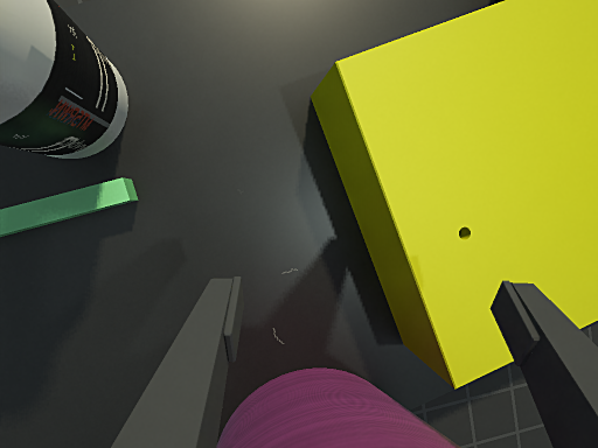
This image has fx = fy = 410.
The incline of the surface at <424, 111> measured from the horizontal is 0 deg.
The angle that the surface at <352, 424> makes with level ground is 80 deg.
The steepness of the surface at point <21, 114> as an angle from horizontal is 89 deg.
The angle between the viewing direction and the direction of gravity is 9 deg.
